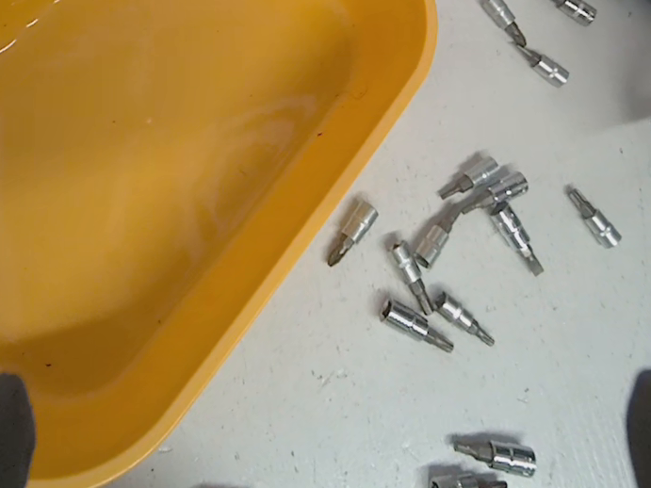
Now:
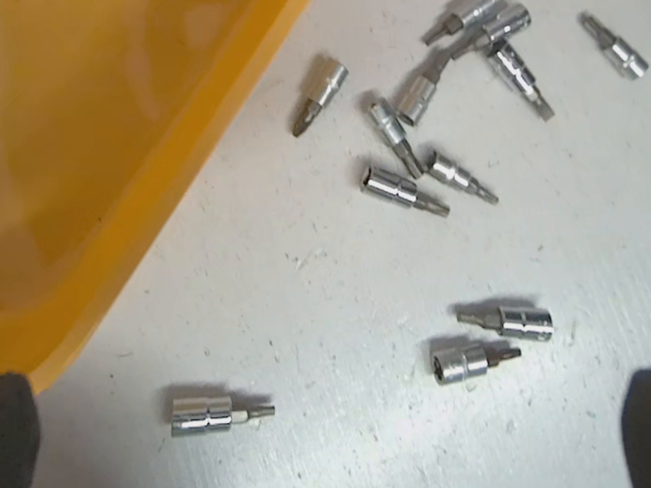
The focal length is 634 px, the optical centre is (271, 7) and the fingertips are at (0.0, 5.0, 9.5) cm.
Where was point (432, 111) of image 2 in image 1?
[444, 256]
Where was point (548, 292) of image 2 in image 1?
[531, 432]
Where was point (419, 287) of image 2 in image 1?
[423, 415]
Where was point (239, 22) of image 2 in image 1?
[294, 161]
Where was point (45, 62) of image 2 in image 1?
[130, 179]
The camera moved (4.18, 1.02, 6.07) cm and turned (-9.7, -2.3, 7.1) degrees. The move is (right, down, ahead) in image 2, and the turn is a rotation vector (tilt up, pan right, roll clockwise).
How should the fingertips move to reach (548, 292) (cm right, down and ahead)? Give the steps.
Match in image 1: (531, 432)
Lens distortion: small
Without the rotation = (531, 432) rotated by (9.7, 2.3, -7.1) degrees = (578, 264)
Parallax in x = 578 - 548 = 30 px
Pixels from centre = 578 - 271 = 307 px
Depth = (focal length × move right - pixels from centre × move ahead) / parallax = (634 × 4.18 - 307 × 6.07) / 30 = (2650.12 - 1863.49) / 30 = 786.63 / 30 = 26.2 cm
Right of the camera ≈ 11.5 cm
Down from the camera ≈ 11.0 cm
Offset = (right, down, depth) - fingertips = (11.5, 11.0, 26.2) - (0.0, 5.0, 9.5) = (11.5, 6.0, 16.7) cm
If I closed now, would that point be between the fingertips? no
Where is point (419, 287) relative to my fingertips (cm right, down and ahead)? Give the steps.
Match in image 1: (423, 415)
Lens distortion: small
Without the rotation = (423, 415) rotated by (9.7, 2.3, -7.1) degrees = (476, 260)
Parallax in x = 476 - 419 = 57 px
Pixels from centre = 476 - 271 = 205 px
Depth = (focal length × move right - pixels from centre × move ahead) / parallax = (634 × 4.18 - 205 × 6.07) / 57 = (2650.12 - 1244.35) / 57 = 1405.77 / 57 = 24.7 cm
Right of the camera ≈ 5.7 cm
Down from the camera ≈ 10.2 cm
Offset = (right, down, depth) - fingertips = (5.7, 10.2, 24.7) - (0.0, 5.0, 9.5) = (5.7, 5.2, 15.2) cm
If I closed now, would that point be between the fingertips? no
